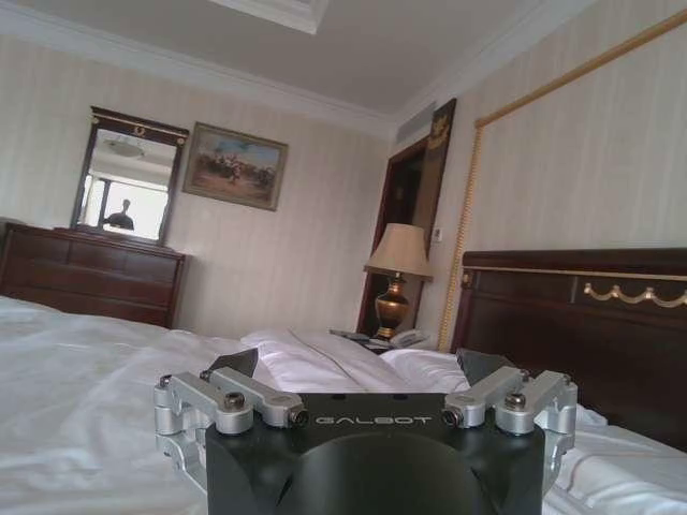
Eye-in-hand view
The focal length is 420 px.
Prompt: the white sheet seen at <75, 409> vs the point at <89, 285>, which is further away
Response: point at <89, 285>

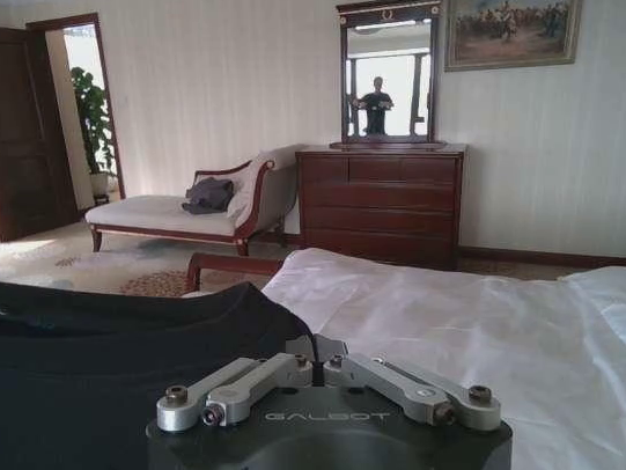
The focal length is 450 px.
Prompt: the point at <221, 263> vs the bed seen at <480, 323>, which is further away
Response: point at <221, 263>

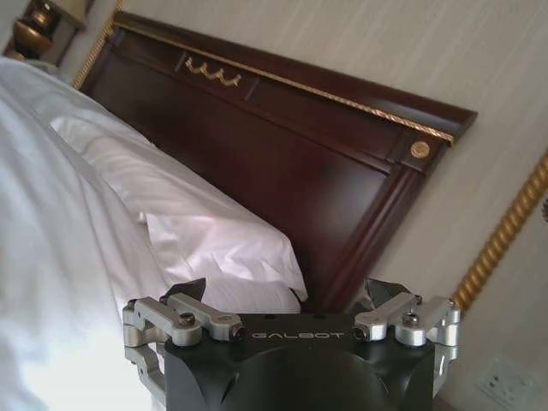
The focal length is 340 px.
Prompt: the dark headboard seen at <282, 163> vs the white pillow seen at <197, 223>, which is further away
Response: dark headboard

